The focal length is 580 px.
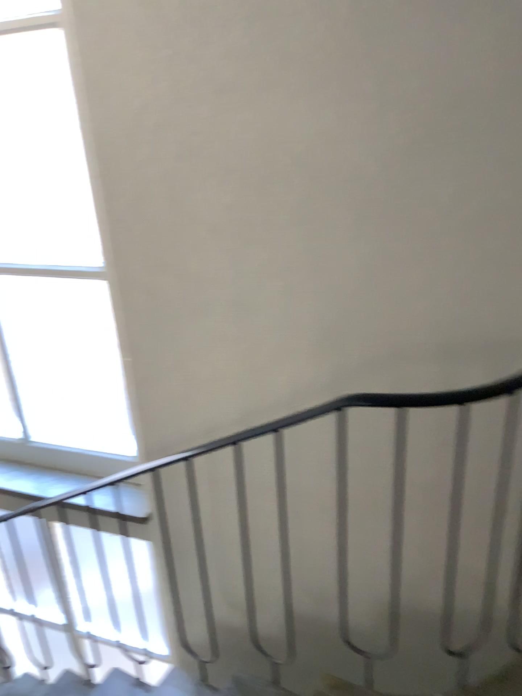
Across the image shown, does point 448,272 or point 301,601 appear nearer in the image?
point 448,272

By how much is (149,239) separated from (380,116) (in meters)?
0.81

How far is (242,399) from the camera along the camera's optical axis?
1963mm

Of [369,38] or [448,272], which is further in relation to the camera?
[448,272]

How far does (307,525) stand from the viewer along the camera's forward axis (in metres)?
2.07

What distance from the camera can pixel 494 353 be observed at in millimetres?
1595

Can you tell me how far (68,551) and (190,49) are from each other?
8.35 feet

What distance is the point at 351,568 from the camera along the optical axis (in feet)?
6.79

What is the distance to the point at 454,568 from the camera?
6.23 ft

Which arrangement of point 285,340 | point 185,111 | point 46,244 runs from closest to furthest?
point 185,111, point 285,340, point 46,244

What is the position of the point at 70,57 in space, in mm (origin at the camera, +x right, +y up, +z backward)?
(-564, 845, -1719)

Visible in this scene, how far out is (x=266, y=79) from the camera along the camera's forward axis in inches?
60.4

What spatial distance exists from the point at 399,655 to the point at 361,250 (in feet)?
5.02

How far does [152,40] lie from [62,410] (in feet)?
5.90

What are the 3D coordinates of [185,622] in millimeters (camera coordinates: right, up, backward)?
(-326, -1227, -2506)

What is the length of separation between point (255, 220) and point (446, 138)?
564 millimetres

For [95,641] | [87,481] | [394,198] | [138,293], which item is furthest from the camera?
[95,641]

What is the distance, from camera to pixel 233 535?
2.23 metres

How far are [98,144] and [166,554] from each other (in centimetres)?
161

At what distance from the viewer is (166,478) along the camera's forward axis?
2258mm

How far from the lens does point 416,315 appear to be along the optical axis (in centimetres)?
164

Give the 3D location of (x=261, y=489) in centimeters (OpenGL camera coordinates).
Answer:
(0, -54, -209)
